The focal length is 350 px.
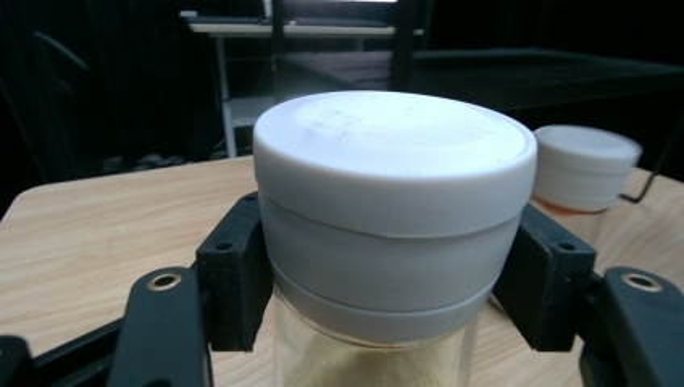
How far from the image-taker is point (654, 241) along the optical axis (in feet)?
1.415

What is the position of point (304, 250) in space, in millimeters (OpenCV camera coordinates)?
(-7, 11, 67)

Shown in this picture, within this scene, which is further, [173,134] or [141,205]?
[173,134]

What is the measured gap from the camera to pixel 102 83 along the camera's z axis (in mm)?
1692

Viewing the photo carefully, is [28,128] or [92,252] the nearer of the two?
[92,252]

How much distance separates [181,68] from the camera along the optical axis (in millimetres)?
1731

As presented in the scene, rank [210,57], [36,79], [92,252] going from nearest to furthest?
[92,252] < [36,79] < [210,57]

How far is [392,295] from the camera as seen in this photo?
0.064 metres

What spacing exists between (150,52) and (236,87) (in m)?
0.430

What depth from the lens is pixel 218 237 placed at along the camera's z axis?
0.076 metres

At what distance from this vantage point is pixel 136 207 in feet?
1.448

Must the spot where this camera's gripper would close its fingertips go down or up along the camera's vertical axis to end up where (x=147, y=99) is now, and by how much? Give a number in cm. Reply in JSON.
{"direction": "up", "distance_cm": 49.5}

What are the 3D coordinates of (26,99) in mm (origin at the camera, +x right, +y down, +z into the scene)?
(-1030, -312, 1139)

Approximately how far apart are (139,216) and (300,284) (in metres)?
0.424

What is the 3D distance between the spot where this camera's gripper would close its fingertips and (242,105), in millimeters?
1691

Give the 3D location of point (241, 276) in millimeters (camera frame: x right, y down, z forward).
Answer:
(-21, 17, 72)

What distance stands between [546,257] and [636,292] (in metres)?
0.015

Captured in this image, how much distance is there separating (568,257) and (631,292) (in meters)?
0.011

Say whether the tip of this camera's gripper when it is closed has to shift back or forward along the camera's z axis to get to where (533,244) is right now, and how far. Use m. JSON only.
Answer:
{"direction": "back", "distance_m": 0.038}

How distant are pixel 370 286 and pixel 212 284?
0.109ft

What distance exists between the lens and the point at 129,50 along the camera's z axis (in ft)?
5.496

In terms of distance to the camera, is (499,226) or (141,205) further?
(141,205)

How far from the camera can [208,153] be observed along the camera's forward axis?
75.72 inches

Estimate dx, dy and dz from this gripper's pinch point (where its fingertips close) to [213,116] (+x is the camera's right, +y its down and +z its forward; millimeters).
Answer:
(-686, -418, 1741)

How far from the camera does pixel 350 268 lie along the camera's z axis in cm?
6.3

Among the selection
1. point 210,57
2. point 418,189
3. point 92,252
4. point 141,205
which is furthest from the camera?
point 210,57

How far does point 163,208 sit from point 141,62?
5.296ft
